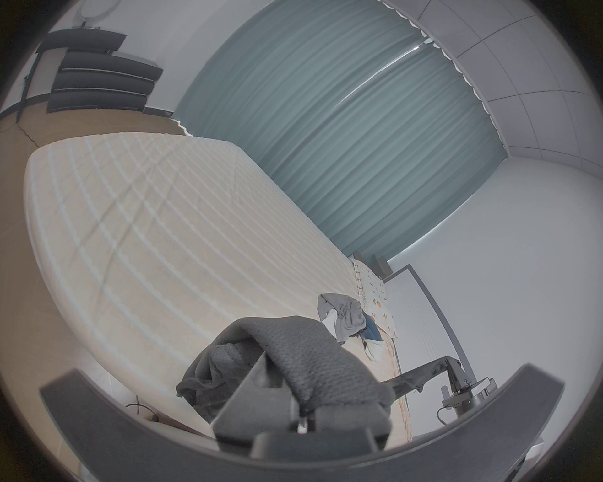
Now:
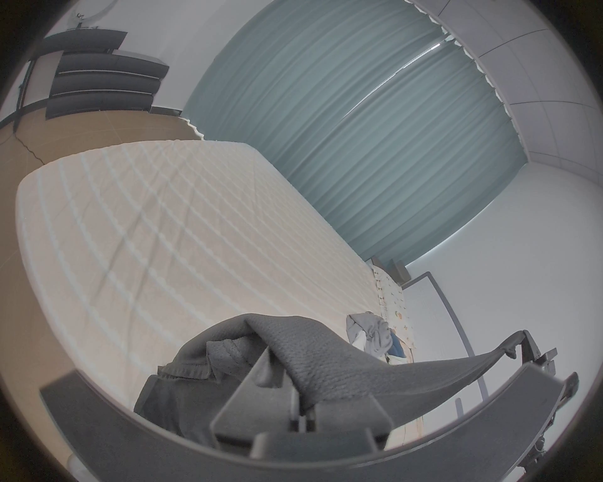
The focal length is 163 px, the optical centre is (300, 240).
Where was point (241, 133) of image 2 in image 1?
[228, 134]
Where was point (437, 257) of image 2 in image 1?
[417, 250]
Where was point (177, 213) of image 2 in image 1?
[161, 189]
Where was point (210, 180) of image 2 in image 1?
[193, 168]
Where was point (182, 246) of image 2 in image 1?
[163, 214]
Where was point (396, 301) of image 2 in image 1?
[376, 291]
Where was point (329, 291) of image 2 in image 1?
[301, 272]
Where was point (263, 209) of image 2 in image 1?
[240, 196]
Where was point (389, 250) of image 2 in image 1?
[370, 245]
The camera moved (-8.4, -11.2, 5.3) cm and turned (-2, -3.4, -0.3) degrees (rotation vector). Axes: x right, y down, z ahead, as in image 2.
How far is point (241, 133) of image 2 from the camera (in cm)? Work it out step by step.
In image 1: (228, 134)
Lens distortion: too large to triangulate
Depth by eye ≈ 147.0 cm
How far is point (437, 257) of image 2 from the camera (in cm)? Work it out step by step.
In image 1: (417, 250)
Lens distortion: too large to triangulate
Depth by eye ≈ 142.6 cm
